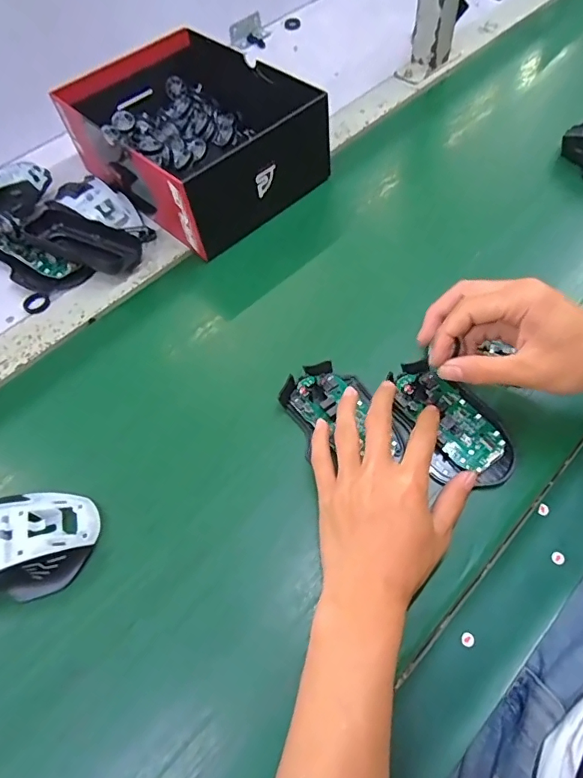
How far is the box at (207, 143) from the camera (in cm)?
52.8
